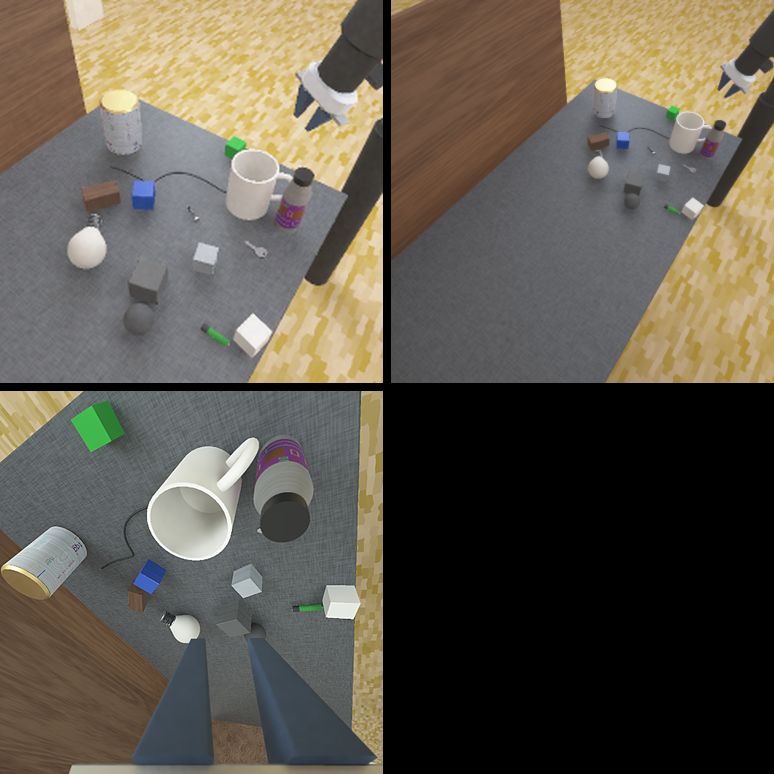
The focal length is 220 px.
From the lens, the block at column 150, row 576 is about 363 mm away.
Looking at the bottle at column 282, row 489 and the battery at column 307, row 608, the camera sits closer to the bottle.
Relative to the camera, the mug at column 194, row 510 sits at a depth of 285 mm.
